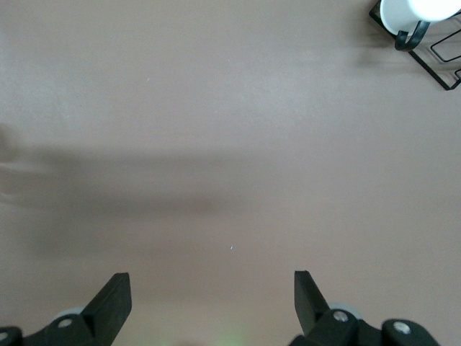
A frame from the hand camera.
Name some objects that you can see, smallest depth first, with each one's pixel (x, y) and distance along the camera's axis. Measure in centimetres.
1. white mug: [408, 20], 42.3 cm
2. black metal rack: [446, 71], 54.0 cm

